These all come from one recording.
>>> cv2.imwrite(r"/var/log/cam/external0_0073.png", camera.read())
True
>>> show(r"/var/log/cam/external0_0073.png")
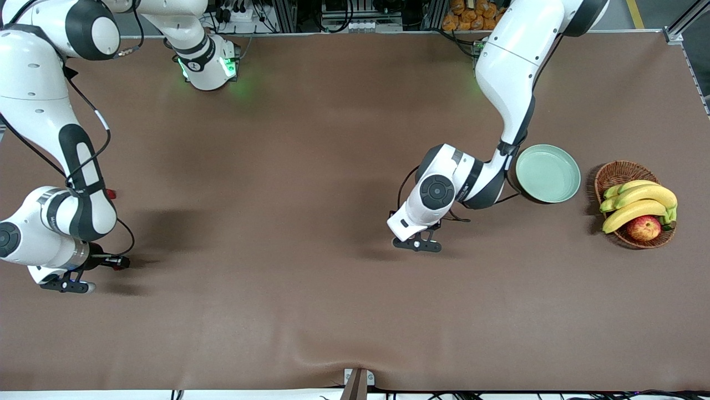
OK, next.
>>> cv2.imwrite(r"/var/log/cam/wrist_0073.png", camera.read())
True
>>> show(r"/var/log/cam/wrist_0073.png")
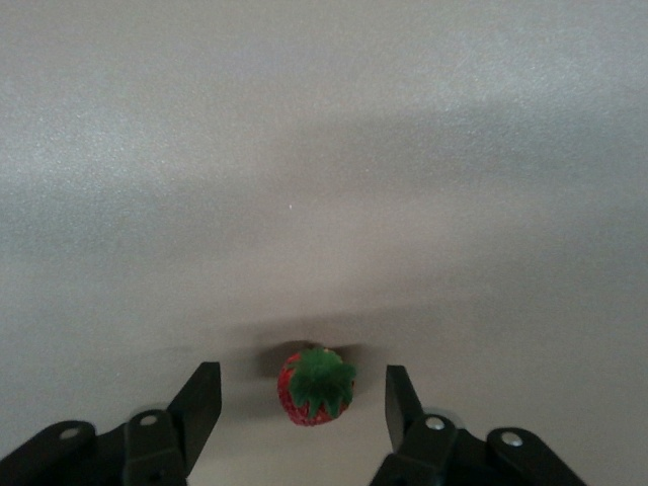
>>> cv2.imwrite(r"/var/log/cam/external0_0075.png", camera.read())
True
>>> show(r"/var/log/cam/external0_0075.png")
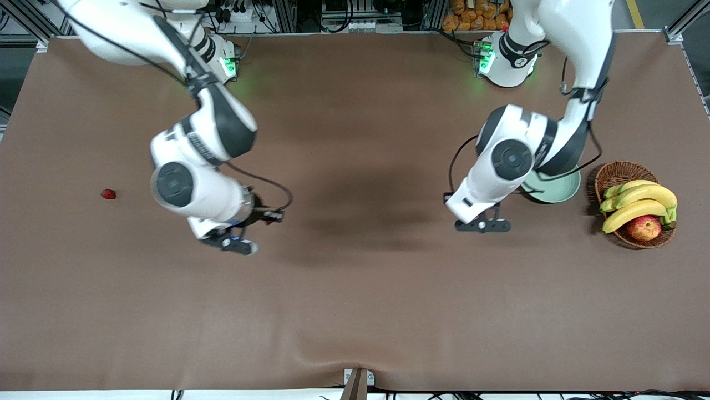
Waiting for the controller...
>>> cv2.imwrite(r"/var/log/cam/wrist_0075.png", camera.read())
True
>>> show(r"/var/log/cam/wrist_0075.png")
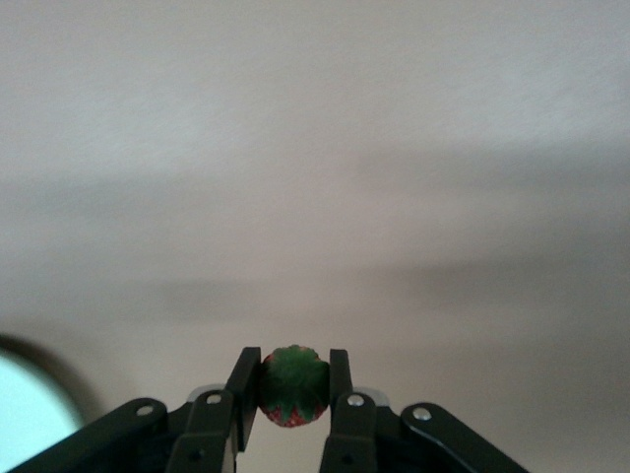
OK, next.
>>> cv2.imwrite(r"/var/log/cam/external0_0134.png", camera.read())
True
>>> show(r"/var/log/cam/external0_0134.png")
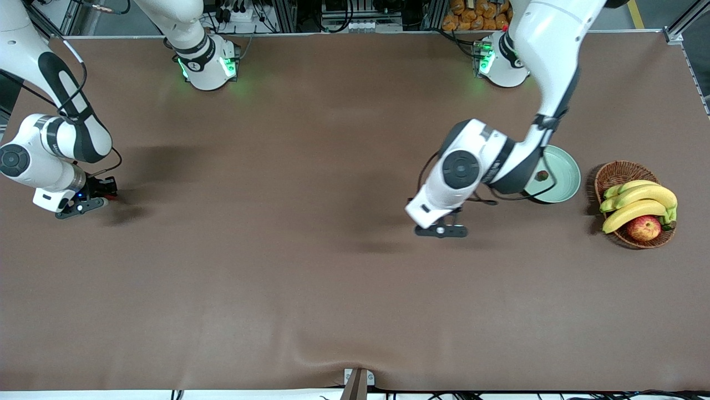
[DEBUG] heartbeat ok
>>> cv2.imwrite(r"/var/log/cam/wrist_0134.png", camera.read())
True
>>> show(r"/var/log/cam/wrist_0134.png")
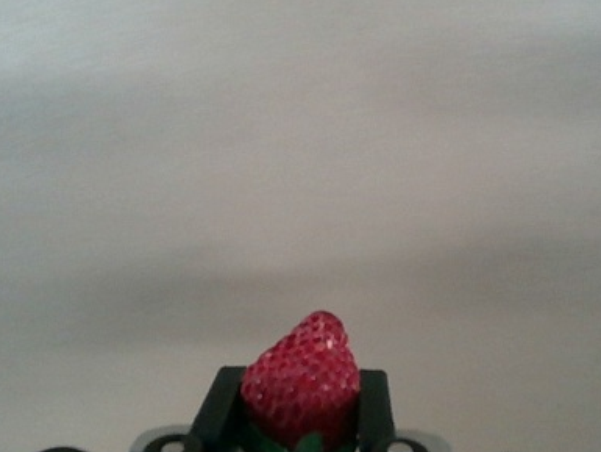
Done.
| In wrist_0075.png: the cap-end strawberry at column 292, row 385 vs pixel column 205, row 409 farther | The cap-end strawberry at column 292, row 385. |
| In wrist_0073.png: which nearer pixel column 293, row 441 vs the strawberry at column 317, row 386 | The strawberry at column 317, row 386. |
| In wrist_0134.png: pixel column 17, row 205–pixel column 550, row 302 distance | 23.3 cm. |
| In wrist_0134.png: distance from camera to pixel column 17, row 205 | 26.7 cm. |
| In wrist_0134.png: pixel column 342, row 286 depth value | 26.3 cm. |
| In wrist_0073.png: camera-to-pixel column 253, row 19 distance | 14.2 cm. |
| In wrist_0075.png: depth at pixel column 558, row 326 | 29.7 cm. |
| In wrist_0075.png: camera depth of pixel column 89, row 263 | 30.5 cm. |
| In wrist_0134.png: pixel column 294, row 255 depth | 26.1 cm. |
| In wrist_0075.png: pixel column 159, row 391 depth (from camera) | 33.2 cm. |
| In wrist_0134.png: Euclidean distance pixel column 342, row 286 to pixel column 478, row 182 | 7.3 cm. |
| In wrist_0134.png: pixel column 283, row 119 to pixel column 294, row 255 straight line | 5.8 cm. |
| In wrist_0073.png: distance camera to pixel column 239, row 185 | 15.6 cm. |
